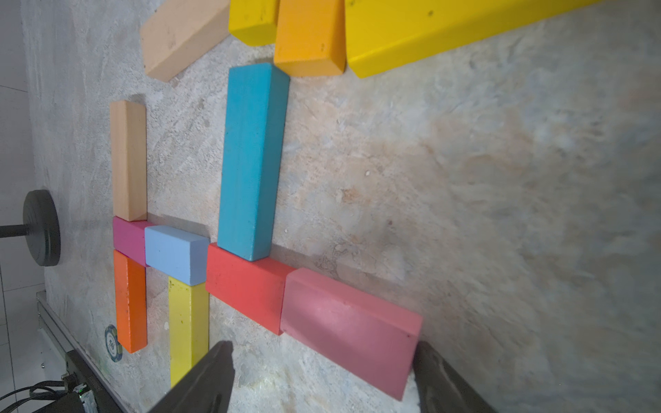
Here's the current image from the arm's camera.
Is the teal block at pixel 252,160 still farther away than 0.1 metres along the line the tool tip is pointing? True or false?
False.
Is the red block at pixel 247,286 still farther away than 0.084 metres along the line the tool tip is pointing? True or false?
False.
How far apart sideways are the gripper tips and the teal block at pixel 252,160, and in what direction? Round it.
4 centimetres left, roughly.
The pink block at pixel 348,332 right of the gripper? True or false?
True.
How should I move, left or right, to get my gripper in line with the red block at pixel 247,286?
The answer is left.
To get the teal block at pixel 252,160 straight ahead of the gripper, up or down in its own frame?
It's up in the gripper's frame.
